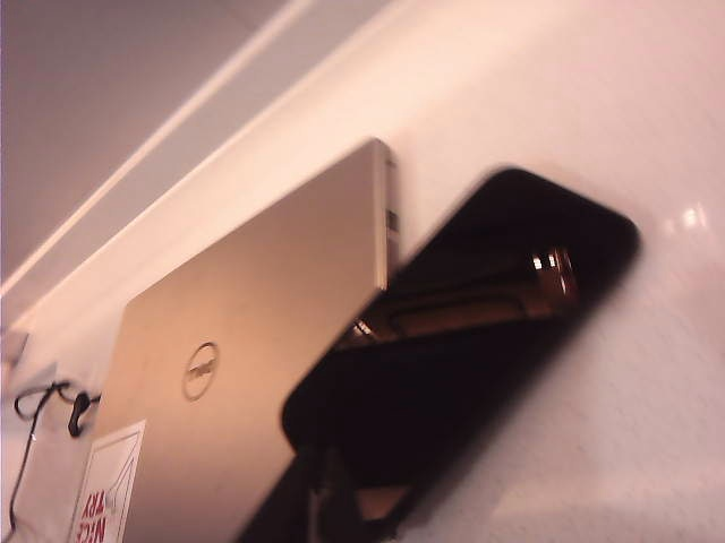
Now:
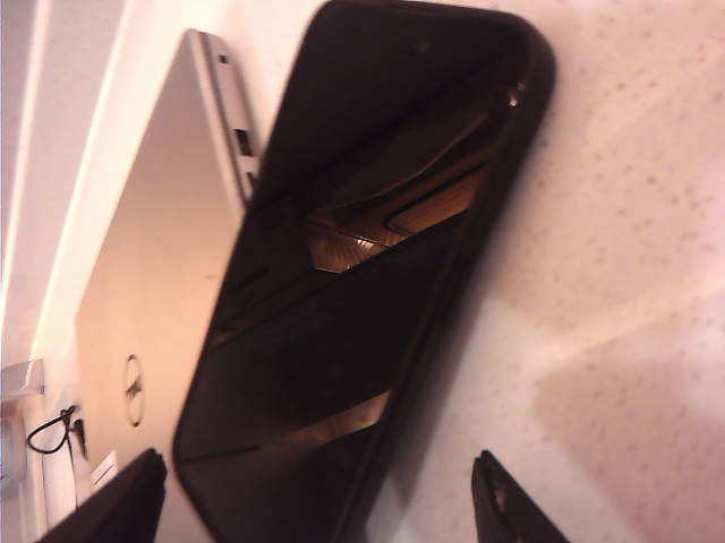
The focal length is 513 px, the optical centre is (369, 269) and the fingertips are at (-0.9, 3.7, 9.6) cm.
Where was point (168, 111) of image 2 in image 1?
[335, 181]
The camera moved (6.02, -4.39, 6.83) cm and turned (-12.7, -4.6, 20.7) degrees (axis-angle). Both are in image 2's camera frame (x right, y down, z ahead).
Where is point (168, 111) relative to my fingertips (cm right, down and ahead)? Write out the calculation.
In image 1: (335, 181)
Lens distortion: small
Corrected for the turn = (335, 181) rotated by (12.7, 4.6, -20.7) degrees = (323, 72)
Shift in x = 323 − 168 = 155 px
Pixels from centre = 323 − 369 = -46 px
Depth = (focal length × move right − pixels from centre × move ahead) / shift = (513 × 6.02 − (-46) × 6.83) / 155 = (3088.26 − (-314.18)) / 155 = 3402.44 / 155 = 22.0 cm
Right of the camera = (x − centre x) × depth / focal length = (168 − 369) × 22.0 / 513 = -8.6 cm
Down from the camera = (y − centre y) × depth / focal length = (111 − 269) × 22.0 / 513 = -6.8 cm
Offset = (right, down, depth) − fingertips = (-8.6, -6.8, 22.0) − (-0.9, 3.7, 9.6) = (-7.7, -10.5, 12.4) cm
Between the fingers? no
